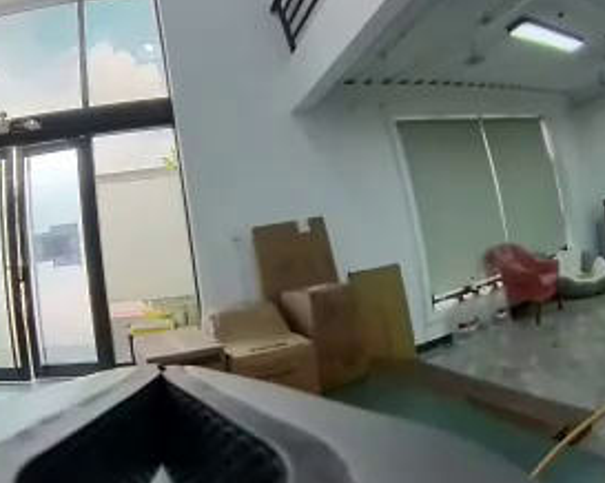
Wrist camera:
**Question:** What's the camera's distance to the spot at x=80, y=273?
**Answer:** 8.3 ft

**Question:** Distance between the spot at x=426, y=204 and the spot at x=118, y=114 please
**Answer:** 11.0 ft

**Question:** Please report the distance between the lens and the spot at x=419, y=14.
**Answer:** 7.9 ft

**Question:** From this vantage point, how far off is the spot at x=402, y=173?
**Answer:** 12.1 ft

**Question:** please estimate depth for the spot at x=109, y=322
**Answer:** 8.7 ft

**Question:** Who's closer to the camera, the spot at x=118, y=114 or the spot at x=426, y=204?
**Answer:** the spot at x=118, y=114

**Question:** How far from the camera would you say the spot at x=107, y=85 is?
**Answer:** 8.8 ft

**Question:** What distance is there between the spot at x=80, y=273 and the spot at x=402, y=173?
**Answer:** 11.0 ft

